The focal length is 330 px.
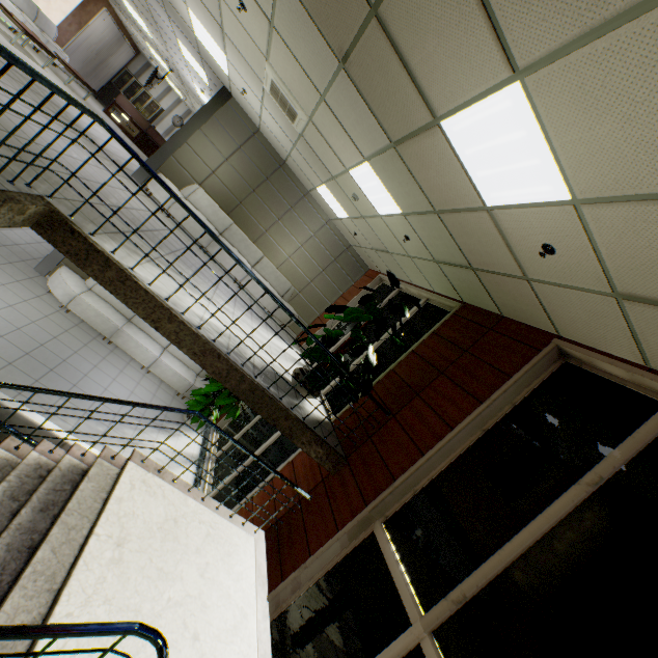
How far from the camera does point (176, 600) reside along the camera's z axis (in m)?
3.36

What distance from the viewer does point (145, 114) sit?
17588mm

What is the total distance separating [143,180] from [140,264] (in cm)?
581

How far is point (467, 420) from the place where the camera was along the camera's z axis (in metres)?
4.20

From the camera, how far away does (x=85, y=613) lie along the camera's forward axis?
2.69 m

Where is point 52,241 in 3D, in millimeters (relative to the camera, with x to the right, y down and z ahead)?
(-2860, -910, 3436)

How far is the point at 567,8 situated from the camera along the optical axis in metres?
1.70

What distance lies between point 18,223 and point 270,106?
528cm

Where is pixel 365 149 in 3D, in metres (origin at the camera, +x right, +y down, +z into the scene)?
(0.52, -2.54, 4.70)

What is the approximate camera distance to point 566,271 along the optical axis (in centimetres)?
319

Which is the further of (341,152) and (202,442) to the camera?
(202,442)

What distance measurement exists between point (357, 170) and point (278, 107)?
7.11ft

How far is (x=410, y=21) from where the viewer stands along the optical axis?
251cm

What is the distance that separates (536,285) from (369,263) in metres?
6.53

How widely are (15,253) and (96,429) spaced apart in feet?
18.2

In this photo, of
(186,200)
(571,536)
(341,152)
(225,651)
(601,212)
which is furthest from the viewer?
(186,200)

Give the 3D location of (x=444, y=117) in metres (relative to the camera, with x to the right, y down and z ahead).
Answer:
(1.05, -1.91, 3.00)

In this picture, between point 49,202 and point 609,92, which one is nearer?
point 609,92

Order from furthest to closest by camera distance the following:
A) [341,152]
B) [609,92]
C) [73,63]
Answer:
[73,63]
[341,152]
[609,92]

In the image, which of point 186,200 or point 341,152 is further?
point 186,200

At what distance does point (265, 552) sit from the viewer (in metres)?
4.93

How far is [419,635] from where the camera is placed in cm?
307

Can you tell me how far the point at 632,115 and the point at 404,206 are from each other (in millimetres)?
3352
